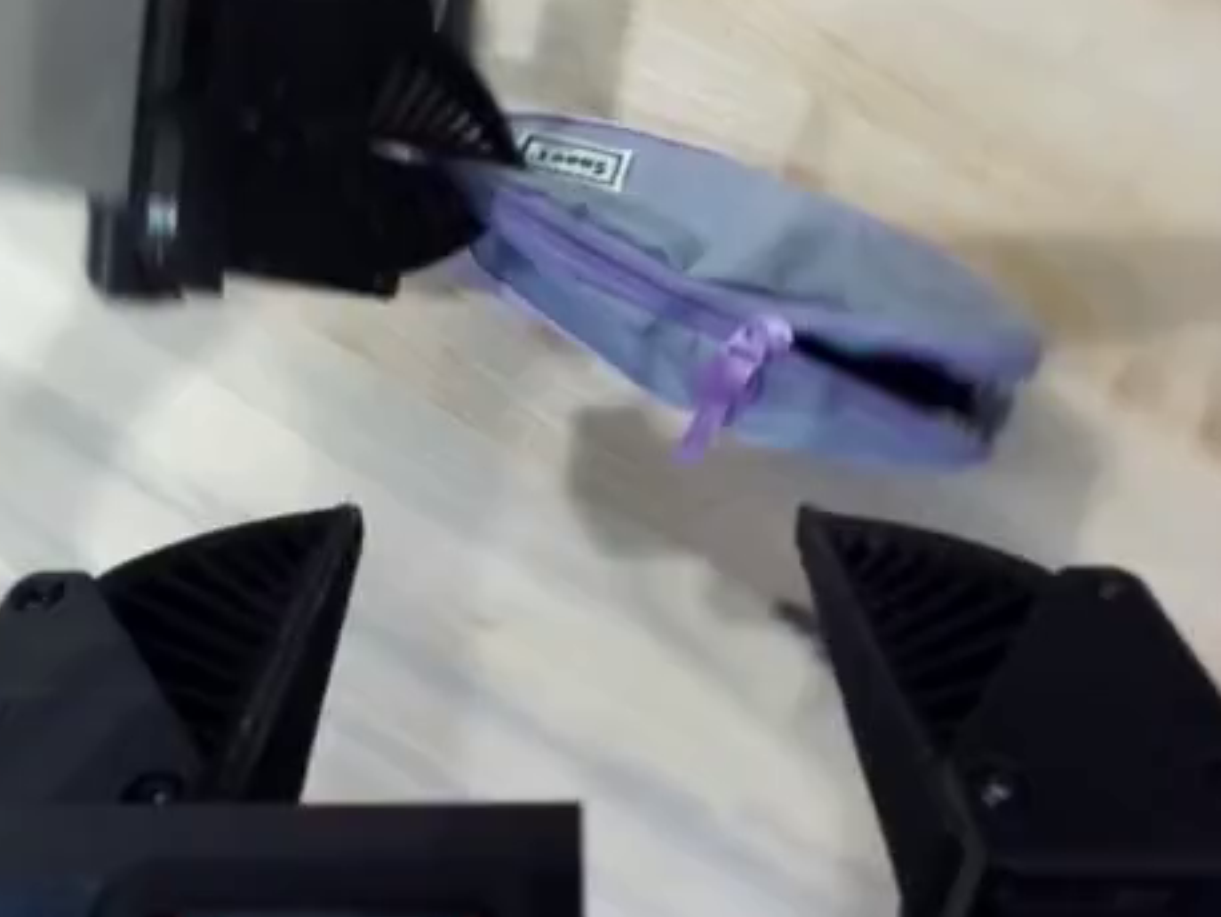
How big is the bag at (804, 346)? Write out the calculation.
Actual size ≈ 17.9 cm
Endpoints: (483, 219), (1001, 424)
Size in pixels = √((1001 - 483)² + (424 - 219)²) = 557 px
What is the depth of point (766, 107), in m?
0.371
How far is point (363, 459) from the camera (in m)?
0.429
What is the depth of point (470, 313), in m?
0.407
